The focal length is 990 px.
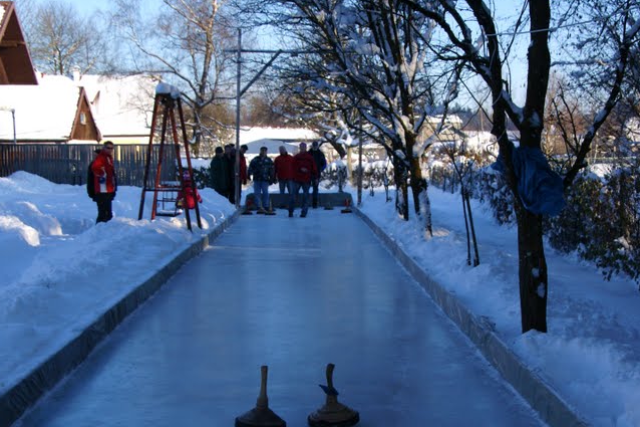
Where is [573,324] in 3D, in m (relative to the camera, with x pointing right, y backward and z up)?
(2.14, -8.28, -0.93)

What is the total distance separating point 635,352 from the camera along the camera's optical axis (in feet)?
22.8

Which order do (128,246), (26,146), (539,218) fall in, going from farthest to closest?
1. (26,146)
2. (128,246)
3. (539,218)

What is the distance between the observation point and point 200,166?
49.8m

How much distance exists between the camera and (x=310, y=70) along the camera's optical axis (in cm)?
2354

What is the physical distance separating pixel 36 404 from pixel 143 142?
62.2 meters

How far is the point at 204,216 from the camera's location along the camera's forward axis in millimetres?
22425

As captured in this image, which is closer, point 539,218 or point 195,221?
point 539,218

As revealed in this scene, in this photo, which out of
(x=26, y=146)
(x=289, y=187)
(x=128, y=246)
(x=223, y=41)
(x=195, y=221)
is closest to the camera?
(x=128, y=246)

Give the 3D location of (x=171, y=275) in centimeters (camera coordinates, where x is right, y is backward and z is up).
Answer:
(-209, -1386, -87)

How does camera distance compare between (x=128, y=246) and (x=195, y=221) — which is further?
(x=195, y=221)

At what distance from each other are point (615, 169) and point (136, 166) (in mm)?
30542

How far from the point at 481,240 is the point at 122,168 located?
1072 inches

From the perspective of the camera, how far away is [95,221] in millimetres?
21160

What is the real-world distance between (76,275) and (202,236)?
732 cm

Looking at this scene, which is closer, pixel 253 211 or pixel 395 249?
pixel 395 249

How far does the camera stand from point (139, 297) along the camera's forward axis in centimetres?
1120

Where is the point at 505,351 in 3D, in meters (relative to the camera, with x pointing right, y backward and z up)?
(1.45, -7.67, -1.08)

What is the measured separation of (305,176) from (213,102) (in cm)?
3762

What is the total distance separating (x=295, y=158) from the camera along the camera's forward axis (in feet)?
92.6

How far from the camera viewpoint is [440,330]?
978 cm

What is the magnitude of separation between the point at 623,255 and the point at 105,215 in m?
11.0

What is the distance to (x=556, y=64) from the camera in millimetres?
9765
